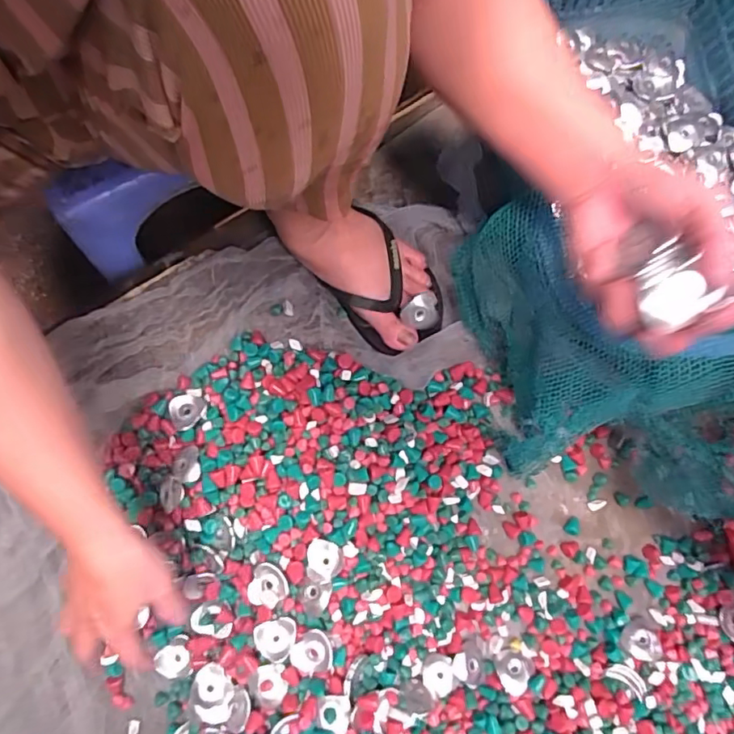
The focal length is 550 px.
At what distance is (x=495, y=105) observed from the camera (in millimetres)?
358

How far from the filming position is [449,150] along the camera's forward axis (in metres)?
0.556

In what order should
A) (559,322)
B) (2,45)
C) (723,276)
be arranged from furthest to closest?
(559,322) > (723,276) > (2,45)

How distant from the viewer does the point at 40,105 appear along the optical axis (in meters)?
0.368

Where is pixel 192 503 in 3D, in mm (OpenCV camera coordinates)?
(-157, 123, 496)

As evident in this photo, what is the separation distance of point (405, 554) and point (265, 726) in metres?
0.187

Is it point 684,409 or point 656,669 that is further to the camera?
point 656,669

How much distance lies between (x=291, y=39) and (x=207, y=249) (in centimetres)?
39.9

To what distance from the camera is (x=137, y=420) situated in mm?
529

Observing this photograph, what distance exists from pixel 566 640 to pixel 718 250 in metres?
0.386

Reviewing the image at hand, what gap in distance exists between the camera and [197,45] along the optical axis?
0.207 m

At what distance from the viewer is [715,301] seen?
0.964 feet

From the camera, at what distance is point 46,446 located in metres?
0.340

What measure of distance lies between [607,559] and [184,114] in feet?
1.706

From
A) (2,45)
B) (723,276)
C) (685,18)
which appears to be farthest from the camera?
(685,18)

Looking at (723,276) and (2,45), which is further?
(723,276)

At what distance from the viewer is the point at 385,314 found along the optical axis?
53.6 centimetres

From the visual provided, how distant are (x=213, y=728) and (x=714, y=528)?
0.501m

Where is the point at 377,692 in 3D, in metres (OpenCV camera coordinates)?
(0.009, 0.279, 0.471)

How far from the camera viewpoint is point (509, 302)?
45.5 cm

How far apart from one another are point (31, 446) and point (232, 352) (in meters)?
0.236

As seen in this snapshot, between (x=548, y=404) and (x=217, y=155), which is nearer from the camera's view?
(x=217, y=155)

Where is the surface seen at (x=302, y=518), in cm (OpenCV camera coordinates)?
(-5.8, 13.6, 49.4)
